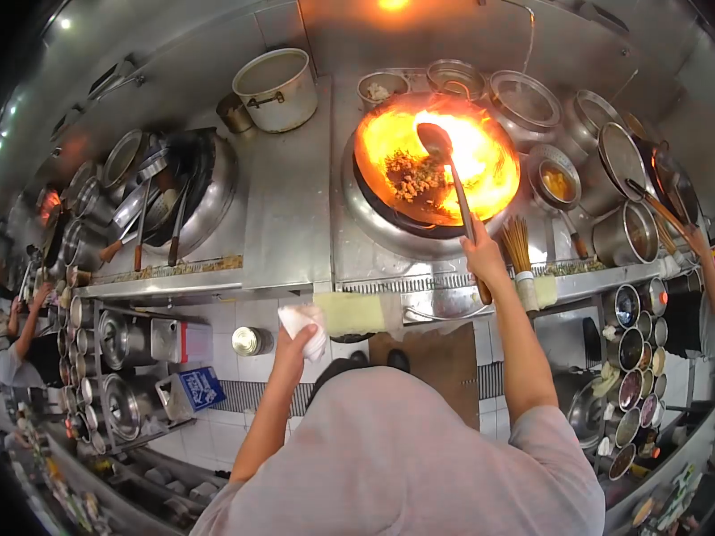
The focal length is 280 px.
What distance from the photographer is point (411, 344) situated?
58.52 inches

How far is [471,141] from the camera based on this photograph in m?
0.683

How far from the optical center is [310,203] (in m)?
0.808

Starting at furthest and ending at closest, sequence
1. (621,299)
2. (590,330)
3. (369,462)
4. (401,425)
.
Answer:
(590,330) > (621,299) > (401,425) > (369,462)

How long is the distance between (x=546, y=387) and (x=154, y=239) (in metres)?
1.152

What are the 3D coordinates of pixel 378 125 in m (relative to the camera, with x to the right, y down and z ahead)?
(0.055, -0.405, 0.705)

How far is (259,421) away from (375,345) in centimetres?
117.5

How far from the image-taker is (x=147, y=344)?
4.133 ft

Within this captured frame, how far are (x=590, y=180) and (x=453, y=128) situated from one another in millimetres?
597

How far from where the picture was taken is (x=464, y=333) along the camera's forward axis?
1462 millimetres

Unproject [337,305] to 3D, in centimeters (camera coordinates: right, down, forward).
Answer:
(-5.1, 9.9, 71.4)

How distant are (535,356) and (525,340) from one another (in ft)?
0.108

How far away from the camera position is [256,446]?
37.2 centimetres

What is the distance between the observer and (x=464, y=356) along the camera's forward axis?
4.685 ft

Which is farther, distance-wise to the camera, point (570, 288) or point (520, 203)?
point (520, 203)

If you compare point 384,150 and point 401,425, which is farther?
point 384,150

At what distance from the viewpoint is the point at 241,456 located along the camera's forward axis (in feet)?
1.201

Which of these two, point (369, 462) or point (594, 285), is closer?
point (369, 462)

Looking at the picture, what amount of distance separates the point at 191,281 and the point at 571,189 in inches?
54.55

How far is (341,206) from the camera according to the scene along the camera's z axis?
0.856m

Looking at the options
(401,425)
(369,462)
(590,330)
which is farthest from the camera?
(590,330)

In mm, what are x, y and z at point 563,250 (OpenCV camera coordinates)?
(714, -62, 758)

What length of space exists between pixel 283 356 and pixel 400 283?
1.467 ft
